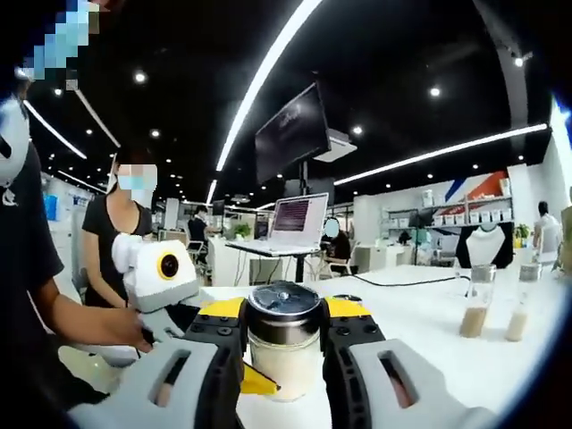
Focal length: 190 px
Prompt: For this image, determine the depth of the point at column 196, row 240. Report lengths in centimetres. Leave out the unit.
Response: 330

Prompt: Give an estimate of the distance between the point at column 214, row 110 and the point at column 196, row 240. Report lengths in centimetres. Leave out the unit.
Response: 243

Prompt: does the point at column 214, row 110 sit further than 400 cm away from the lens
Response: No.

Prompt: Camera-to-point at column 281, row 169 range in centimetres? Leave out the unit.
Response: 93

